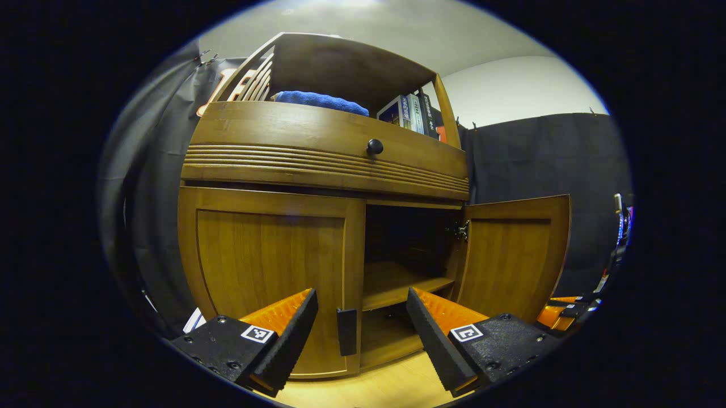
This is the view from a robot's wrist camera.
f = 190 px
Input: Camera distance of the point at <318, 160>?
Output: 22.4 centimeters
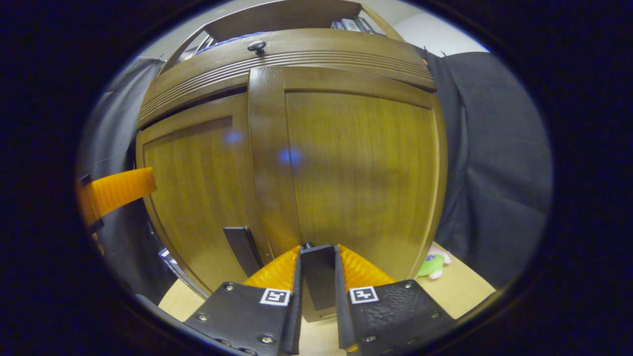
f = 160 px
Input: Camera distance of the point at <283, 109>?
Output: 12.3 centimeters
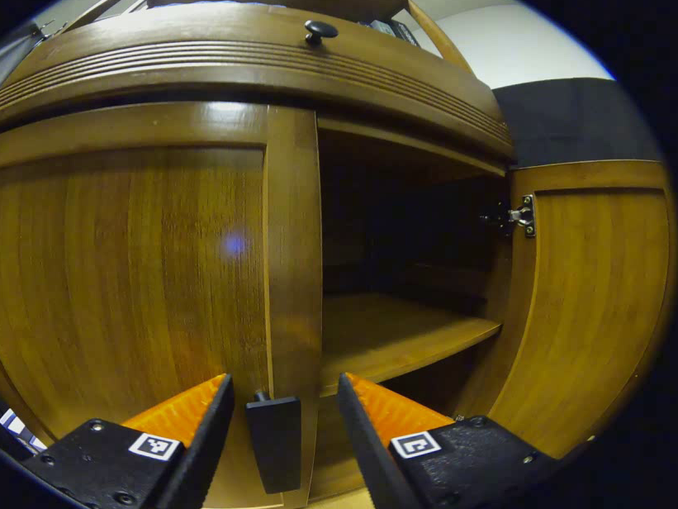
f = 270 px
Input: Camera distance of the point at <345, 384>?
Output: 13.3 centimeters
